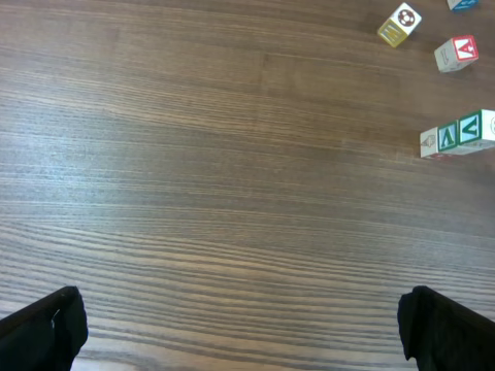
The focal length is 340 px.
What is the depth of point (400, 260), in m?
0.380
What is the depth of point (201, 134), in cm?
36.7
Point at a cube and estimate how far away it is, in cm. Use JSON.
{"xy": [457, 55], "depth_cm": 39.0}
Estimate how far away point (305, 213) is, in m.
0.372
